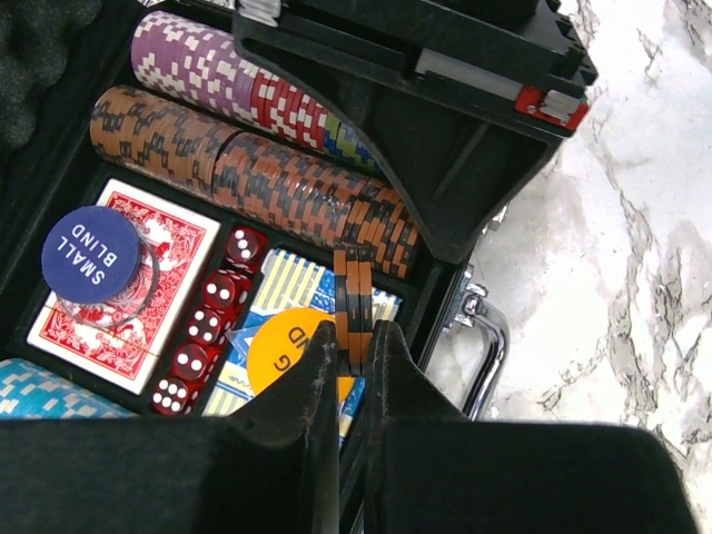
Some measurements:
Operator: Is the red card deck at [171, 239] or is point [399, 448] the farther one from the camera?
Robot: The red card deck at [171, 239]
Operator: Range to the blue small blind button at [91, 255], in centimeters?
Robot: Approximately 23.7 cm
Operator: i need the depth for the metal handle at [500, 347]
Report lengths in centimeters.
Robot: Approximately 23.0 cm
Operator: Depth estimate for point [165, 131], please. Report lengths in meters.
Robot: Approximately 0.230 m
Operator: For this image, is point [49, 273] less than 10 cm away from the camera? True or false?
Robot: False
